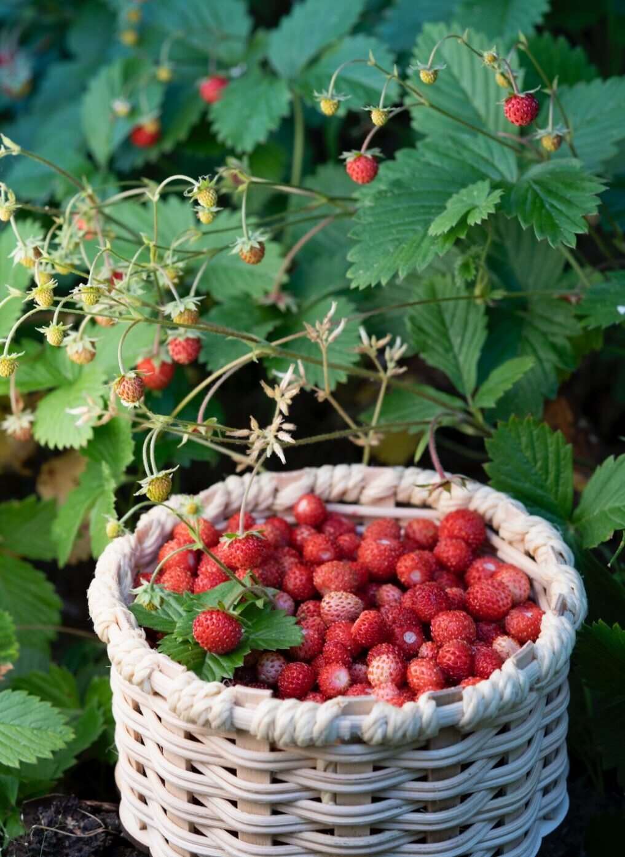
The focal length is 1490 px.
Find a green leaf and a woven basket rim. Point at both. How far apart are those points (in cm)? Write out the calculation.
Green leaf: at (416, 204), depth ≈ 51.6 cm
Woven basket rim: at (346, 711), depth ≈ 41.2 cm
Gap in the image plane ≈ 15.8 cm
Depth gap = 51.6 − 41.2 = 10.4 cm
Distance = √(gap in the image plane² + depth gap²) = √(15.8² + 10.4²) = 18.9 cm
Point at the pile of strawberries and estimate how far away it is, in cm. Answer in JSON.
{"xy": [362, 600], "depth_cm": 48.2}
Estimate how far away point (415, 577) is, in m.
0.485
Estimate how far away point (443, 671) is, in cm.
44.2
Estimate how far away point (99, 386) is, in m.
0.537
